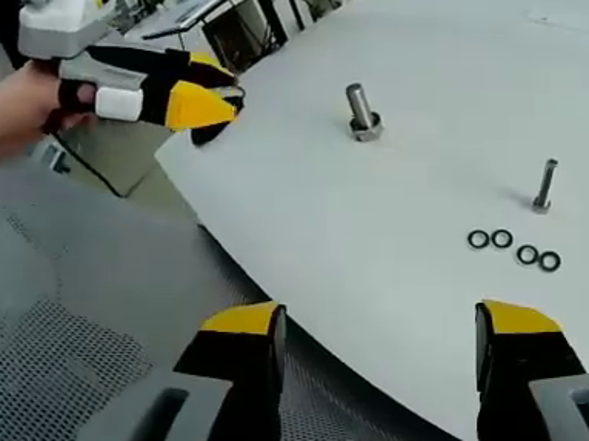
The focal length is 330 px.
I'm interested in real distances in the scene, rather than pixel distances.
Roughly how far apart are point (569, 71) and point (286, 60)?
496 mm

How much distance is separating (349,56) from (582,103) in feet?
1.23

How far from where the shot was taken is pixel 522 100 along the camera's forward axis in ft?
0.94

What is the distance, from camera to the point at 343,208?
31.9 cm

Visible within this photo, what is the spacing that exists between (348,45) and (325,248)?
0.41m

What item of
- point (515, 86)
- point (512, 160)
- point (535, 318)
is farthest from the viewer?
point (515, 86)

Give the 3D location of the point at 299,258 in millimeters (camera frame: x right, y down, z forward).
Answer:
(4, 37, 309)

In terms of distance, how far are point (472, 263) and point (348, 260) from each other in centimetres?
10.7

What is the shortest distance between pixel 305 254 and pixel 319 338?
8.5 centimetres

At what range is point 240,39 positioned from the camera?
87.59 inches

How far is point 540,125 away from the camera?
0.847 ft

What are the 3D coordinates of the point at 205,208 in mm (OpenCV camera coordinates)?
(-117, -13, 416)

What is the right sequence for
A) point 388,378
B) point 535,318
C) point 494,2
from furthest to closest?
point 494,2 > point 388,378 > point 535,318

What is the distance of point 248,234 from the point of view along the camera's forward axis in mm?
355

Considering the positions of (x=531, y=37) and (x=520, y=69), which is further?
(x=531, y=37)

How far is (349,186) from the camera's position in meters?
0.33

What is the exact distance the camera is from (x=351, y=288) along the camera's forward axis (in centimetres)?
26.8

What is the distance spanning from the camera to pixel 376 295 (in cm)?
25.5

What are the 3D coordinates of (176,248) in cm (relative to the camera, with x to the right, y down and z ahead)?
(-13.7, 3.5, 35.6)

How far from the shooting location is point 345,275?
277mm

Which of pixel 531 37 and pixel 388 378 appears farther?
pixel 531 37

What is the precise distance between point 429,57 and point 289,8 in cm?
215.3

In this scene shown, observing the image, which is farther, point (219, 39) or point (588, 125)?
point (219, 39)
